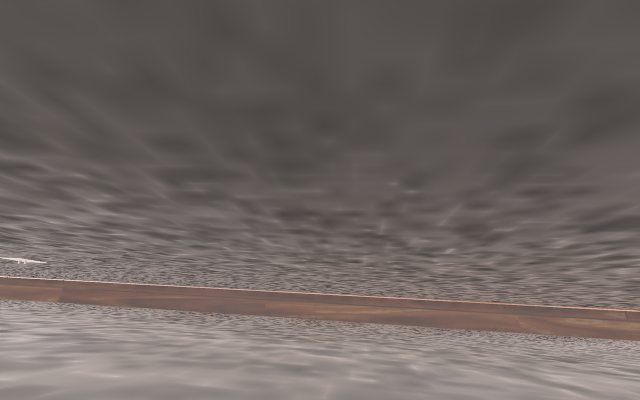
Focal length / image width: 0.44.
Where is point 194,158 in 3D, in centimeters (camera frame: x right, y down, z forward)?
(-7.4, -2.4, 17.2)

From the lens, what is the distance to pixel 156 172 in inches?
7.66

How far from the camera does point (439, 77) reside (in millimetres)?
104

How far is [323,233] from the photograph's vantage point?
0.32 meters

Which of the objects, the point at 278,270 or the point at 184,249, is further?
the point at 278,270

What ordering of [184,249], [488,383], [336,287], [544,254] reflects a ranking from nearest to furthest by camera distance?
[488,383] < [544,254] < [184,249] < [336,287]

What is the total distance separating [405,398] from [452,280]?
552 millimetres

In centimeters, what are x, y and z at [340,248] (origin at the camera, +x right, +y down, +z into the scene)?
(2.7, 6.5, 39.1)

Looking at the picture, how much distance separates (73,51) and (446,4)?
12.3cm

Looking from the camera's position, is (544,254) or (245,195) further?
(544,254)

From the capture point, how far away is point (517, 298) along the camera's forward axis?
1.00m

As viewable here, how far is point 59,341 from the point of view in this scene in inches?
10.66

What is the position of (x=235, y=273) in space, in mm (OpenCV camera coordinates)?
(-223, 194, 772)

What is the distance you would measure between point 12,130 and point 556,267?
1.947 ft

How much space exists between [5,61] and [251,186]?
127 mm

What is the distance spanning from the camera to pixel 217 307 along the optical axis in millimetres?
1532

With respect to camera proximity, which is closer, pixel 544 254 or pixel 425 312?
pixel 544 254

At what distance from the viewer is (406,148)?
149 millimetres

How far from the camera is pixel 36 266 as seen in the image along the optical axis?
0.93m

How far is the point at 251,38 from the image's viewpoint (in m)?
0.09

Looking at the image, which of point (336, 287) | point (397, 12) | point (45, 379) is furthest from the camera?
point (336, 287)

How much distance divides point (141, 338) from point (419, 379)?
0.30 metres

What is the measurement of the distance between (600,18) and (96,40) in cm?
15.3
